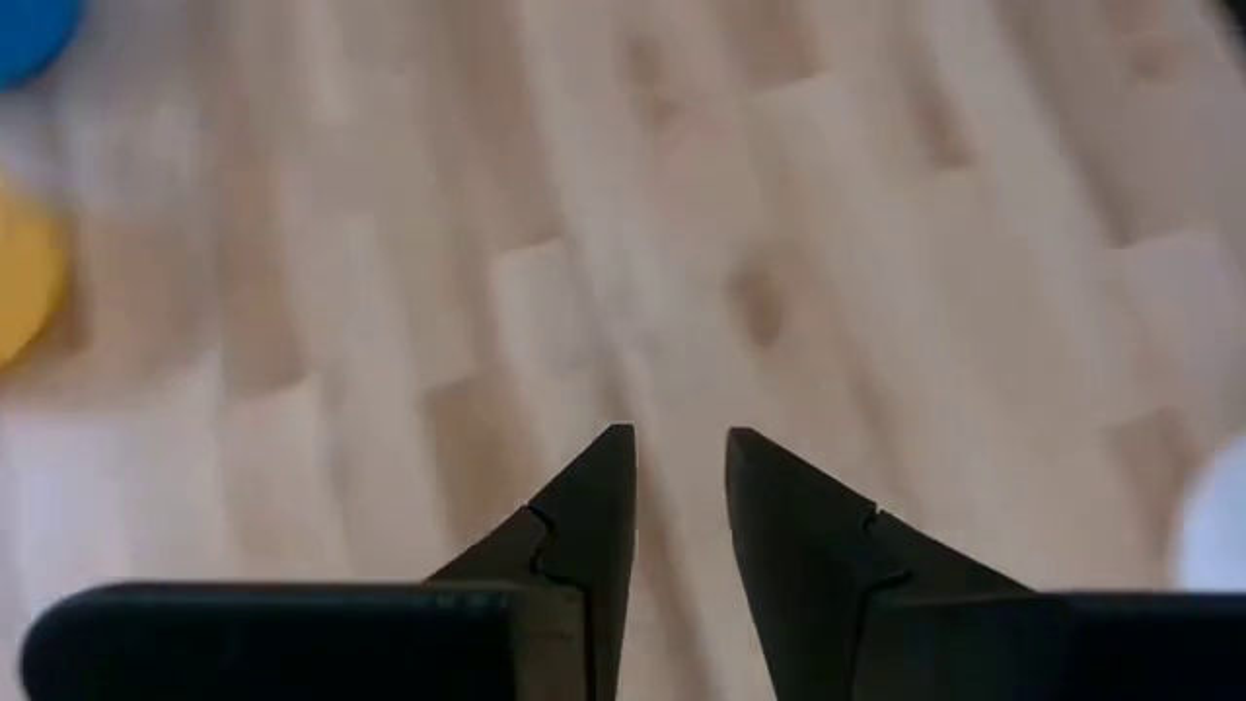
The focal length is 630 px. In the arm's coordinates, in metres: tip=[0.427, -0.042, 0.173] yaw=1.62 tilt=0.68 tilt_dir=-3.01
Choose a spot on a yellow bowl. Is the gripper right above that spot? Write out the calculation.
Yellow bowl: pixel (32, 244)
Spot straight below the gripper: (678, 525)
Error right in the picture: about -0.273 m
Error up in the picture: about 0.115 m
Picture right, in the arm's axes = (cos(yaw), sin(yaw)) = (cos(1.62), sin(1.62)) = (-0.049, 0.999)
Picture up, in the arm's axes = (-sin(yaw), cos(yaw)) = (-0.999, -0.049)
Move = error right * picture right + error up * picture up = -0.273 * (-0.049, 0.999) + 0.115 * (-0.999, -0.049) = (-0.102, -0.278) m
Goal = tip + move = (0.427, -0.042) + (-0.102, -0.278) = (0.325, -0.320) m
Distance to move = sqrt((-0.102)^2 + (-0.278)^2) = 0.296 m
Lined up (within 0.02 m)? 0.296 >= 0.02, so no
